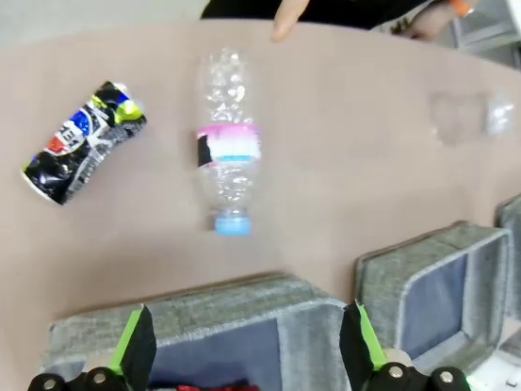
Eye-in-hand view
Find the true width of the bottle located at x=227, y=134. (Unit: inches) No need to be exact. 2
